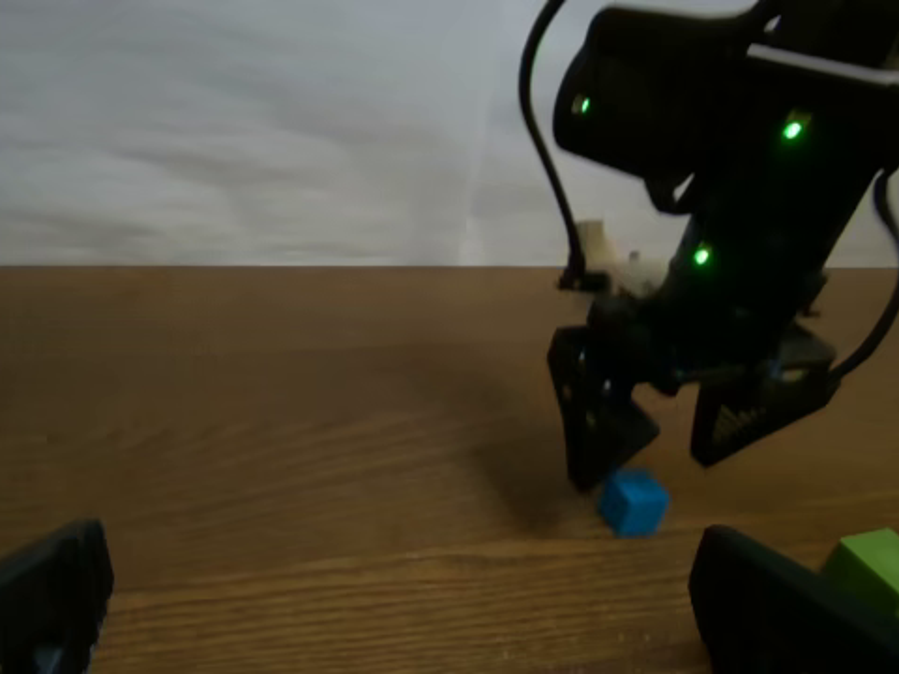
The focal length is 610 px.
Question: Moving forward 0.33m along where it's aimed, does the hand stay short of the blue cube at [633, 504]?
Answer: no

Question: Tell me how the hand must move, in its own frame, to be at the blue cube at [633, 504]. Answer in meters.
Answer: right 0.123m, down 0.162m, forward 0.200m

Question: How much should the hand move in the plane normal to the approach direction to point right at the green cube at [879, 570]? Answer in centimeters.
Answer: right 14.1cm, down 6.8cm

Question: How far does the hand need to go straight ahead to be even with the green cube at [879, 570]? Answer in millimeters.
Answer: 69mm

